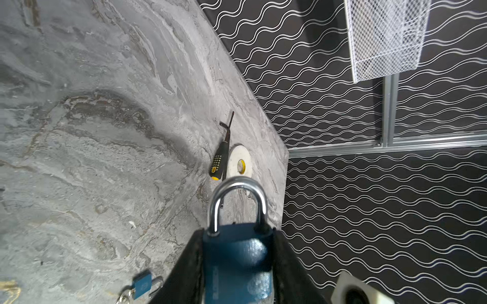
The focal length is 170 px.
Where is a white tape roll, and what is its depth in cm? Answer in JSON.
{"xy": [239, 168], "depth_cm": 49.9}
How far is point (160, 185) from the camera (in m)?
0.305
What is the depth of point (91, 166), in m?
0.229
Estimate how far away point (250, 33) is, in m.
0.499
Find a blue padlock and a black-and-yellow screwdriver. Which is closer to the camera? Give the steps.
Blue padlock: at (237, 245), depth: about 8.1 cm
Black-and-yellow screwdriver: at (220, 158), depth: about 41.1 cm
Compare the depths: 8.1 < 41.1
Closer to the camera: blue padlock
